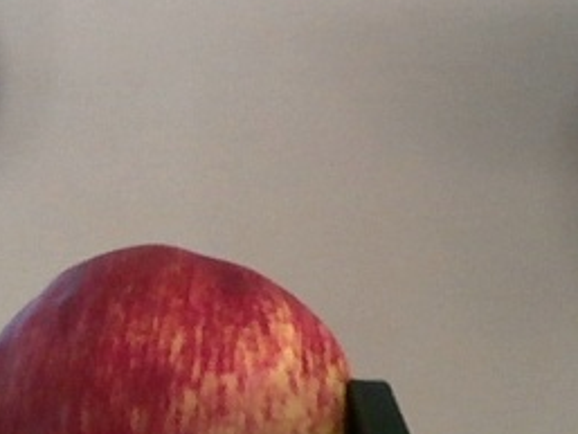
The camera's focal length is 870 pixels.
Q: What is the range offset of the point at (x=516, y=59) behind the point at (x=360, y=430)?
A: ~24.8 cm
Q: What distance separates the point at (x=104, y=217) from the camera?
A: ~43.2 cm
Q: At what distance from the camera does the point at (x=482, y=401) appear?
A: ~47.8 cm
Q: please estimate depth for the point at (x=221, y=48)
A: ~39.0 cm
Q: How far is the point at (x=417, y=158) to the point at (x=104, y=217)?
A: ~15.5 cm
